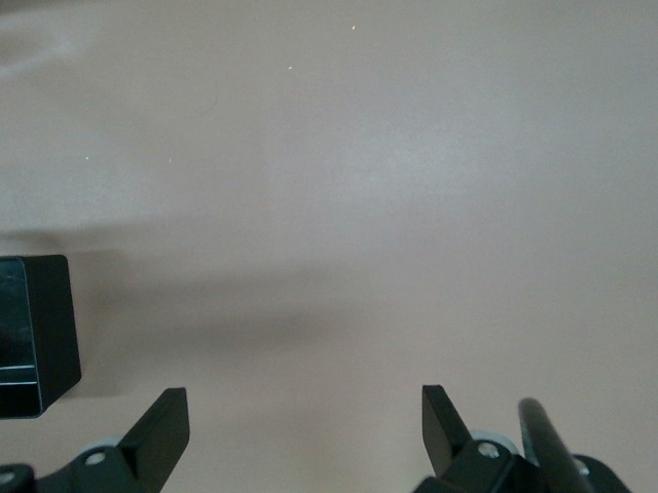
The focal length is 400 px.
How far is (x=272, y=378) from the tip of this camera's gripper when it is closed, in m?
0.532

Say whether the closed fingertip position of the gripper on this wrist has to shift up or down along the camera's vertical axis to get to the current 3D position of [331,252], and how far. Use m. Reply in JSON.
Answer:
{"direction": "up", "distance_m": 0.053}

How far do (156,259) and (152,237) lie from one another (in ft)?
0.118

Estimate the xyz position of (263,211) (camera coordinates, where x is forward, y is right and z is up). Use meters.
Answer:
(0.637, -0.108, 0.059)

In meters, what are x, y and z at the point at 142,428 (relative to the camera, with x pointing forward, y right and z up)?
(0.124, -0.059, -0.057)

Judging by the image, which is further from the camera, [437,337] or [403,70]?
[437,337]

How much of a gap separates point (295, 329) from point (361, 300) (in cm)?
11.8

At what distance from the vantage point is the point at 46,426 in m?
0.692

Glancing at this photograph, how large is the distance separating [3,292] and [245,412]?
1.482 feet

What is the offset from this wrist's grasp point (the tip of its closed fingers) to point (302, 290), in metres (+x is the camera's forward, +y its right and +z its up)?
(0.483, -0.036, -0.008)

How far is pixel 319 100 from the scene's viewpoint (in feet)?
2.018

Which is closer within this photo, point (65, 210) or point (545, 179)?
point (545, 179)

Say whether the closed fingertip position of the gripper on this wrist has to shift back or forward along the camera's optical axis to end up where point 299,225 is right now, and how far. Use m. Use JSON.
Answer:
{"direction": "forward", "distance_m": 0.473}

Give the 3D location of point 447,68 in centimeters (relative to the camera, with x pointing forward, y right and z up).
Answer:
(60.1, 17.7, 27.4)

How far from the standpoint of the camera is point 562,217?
2.019ft

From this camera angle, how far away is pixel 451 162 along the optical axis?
61.5cm

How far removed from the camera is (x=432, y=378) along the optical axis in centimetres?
65.1

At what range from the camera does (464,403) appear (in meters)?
0.652

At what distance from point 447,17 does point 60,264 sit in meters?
0.717

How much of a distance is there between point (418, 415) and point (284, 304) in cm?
29.0

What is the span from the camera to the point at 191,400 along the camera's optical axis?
2.213 ft

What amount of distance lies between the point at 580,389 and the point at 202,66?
797 millimetres

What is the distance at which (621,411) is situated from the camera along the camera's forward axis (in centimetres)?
64.1

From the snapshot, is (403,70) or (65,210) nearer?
(403,70)

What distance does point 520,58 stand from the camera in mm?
595
